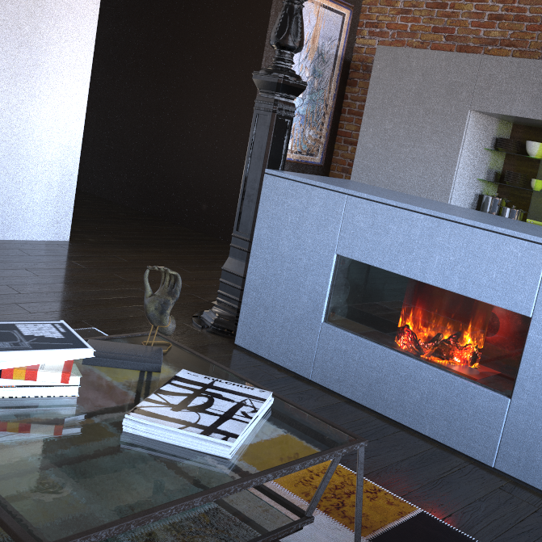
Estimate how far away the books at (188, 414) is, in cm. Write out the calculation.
Edges: (123, 430), (273, 397)
Physical size ≈ 32.3 cm
Size in the image = √((273 − 123)² + (430 − 397)²) = 154 px
Focal length ≈ 720 px
Depth = focal length × physical size ÷ size in the image = 720 × 32.3 ÷ 154 = 151.0 cm
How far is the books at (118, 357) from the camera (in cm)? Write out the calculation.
Edges: (84, 359), (161, 367)
Physical size ≈ 18.9 cm
Size in the image = √((161 − 84)² + (367 − 359)²) = 77 px
Depth = focal length × physical size ÷ size in the image = 720 × 18.9 ÷ 77 = 176.7 cm
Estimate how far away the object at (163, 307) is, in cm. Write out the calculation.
Edges: (164, 266), (154, 345)
Physical size ≈ 20.8 cm
Size in the image = √((164 − 154)² + (345 − 266)²) = 80 px
Depth = focal length × physical size ÷ size in the image = 720 × 20.8 ÷ 80 = 187.2 cm
